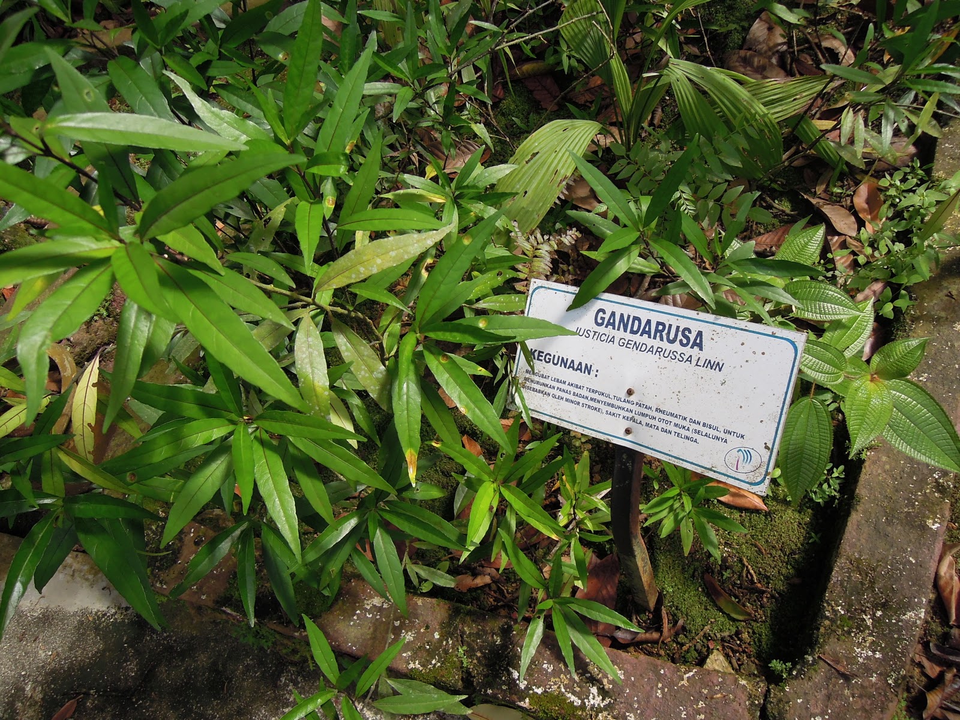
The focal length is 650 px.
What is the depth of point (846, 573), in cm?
82.8
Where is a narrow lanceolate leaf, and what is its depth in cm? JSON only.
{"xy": [137, 132], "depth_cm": 41.9}
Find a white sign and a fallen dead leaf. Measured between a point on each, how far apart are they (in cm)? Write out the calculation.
White sign: at (663, 381), depth ≈ 62.9 cm
Fallen dead leaf: at (602, 590), depth ≈ 91.2 cm
Gap across the image ≈ 30.1 cm
Depth gap = 91.2 - 62.9 = 28.3 cm
Total distance = sqrt(gap across the image^2 + depth gap^2) = sqrt(30.1^2 + 28.3^2) = 41.3 cm
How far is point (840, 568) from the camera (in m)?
0.83
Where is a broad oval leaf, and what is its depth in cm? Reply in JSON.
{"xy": [804, 446], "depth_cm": 68.0}
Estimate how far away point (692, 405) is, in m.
0.62
